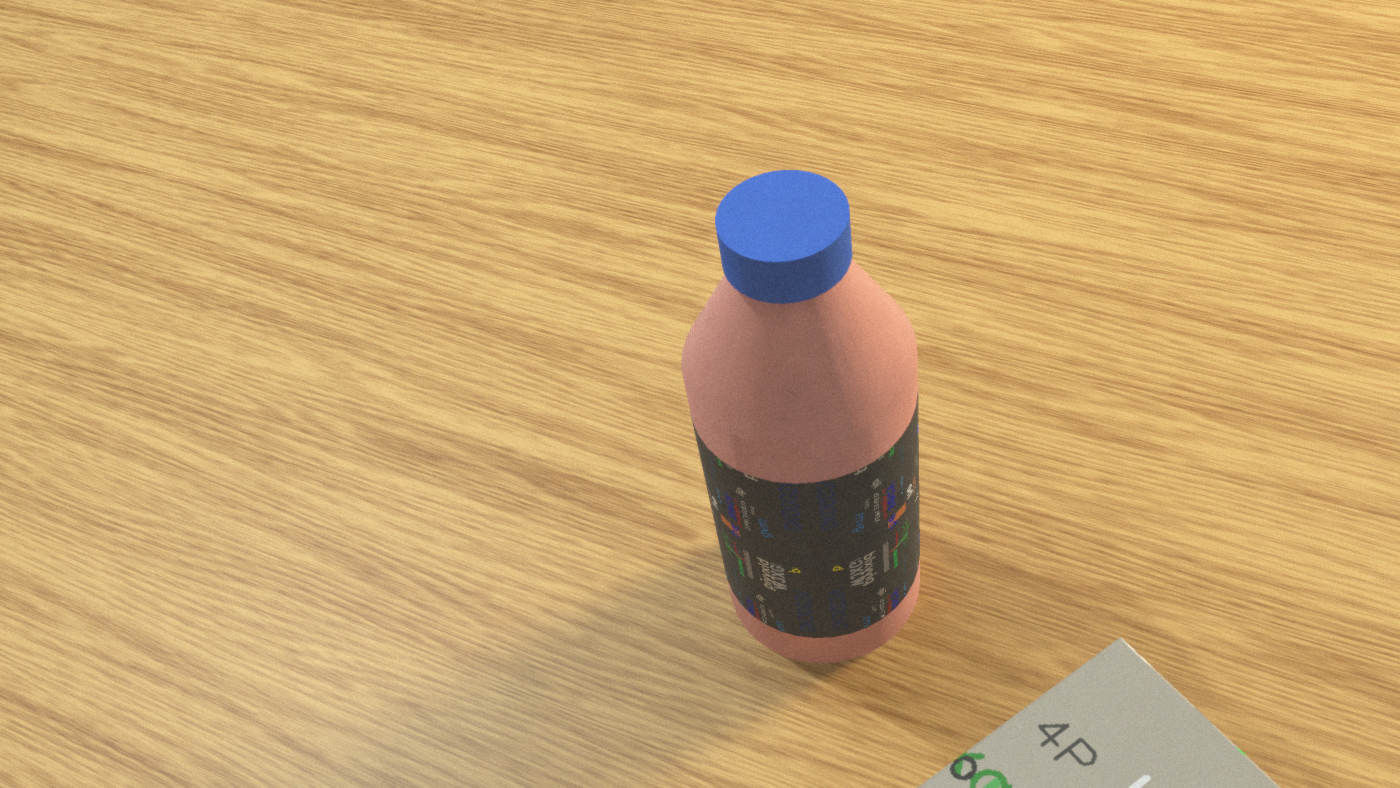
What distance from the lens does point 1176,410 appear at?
1.406 ft

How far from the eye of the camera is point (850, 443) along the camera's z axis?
1.017 feet

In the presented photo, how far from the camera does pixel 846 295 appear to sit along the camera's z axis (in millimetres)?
300

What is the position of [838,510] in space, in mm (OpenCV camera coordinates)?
(35, 29, 329)

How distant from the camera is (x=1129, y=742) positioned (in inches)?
10.85

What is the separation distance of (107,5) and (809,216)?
0.546m

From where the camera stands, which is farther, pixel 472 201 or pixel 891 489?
pixel 472 201

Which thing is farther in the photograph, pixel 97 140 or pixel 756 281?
pixel 97 140

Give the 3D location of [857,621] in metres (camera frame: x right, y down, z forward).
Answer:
(0.045, 0.064, 0.371)

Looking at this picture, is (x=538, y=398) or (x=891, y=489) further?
(x=538, y=398)

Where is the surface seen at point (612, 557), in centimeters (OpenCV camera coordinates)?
(-2.8, 5.3, 42.1)

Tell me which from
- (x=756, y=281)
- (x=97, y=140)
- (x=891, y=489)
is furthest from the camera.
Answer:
(x=97, y=140)

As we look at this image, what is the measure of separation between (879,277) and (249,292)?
0.823ft

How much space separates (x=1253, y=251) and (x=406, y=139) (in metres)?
0.351

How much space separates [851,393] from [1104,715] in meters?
0.089

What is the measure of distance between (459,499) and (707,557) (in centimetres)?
9.0

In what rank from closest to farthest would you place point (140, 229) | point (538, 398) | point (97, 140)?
point (538, 398), point (140, 229), point (97, 140)

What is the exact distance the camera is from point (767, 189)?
0.297 metres

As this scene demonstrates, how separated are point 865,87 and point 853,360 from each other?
0.286m

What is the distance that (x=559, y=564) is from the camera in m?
0.422

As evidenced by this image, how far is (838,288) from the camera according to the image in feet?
0.978

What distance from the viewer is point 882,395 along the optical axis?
309mm

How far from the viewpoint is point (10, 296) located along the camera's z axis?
0.545 meters
